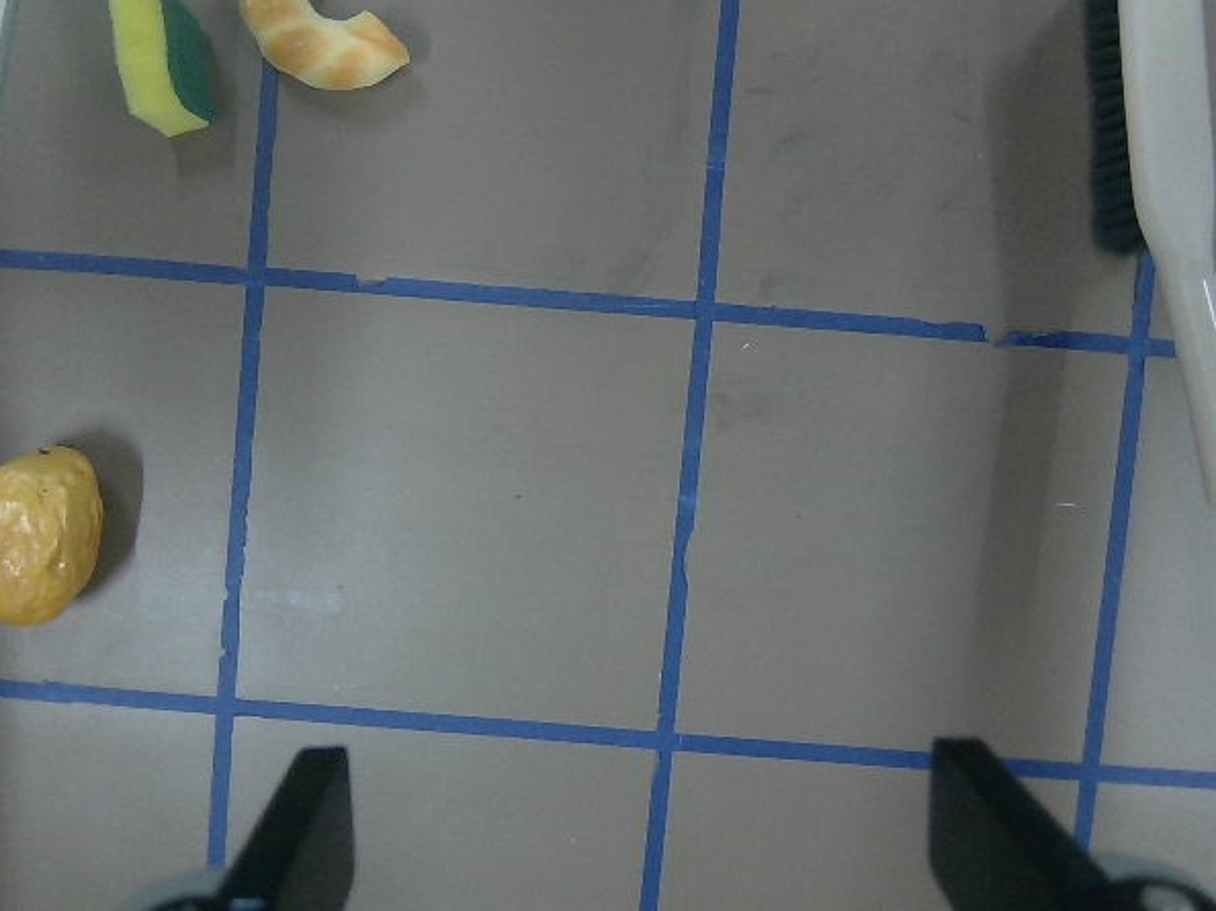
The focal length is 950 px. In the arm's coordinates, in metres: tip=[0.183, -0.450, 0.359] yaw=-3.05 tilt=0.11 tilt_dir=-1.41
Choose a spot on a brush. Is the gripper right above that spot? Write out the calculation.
Brush: at (1155, 195)
Spot straight below the gripper: (596, 533)
Gap right in the picture ≈ 0.277 m
Gap up in the picture ≈ 0.166 m
Picture right, in the arm's axes = (cos(yaw), sin(yaw)) = (cos(-3.05), sin(-3.05)) = (-0.996, -0.091)
Picture up, in the arm's axes = (-sin(yaw), cos(yaw)) = (0.091, -0.996)
Move = gap right × picture right + gap up × picture up = 0.277 × (-0.996, -0.091) + 0.166 × (0.091, -0.996) = (-0.261, -0.191) m
Goal = tip + move = (0.183, -0.450) + (-0.261, -0.191) = (-0.078, -0.641) m
Distance to move = √((-0.261)² + (-0.191)²) = 0.323 m
Lined up (within 0.02 m)? 0.323 ≥ 0.02, so no
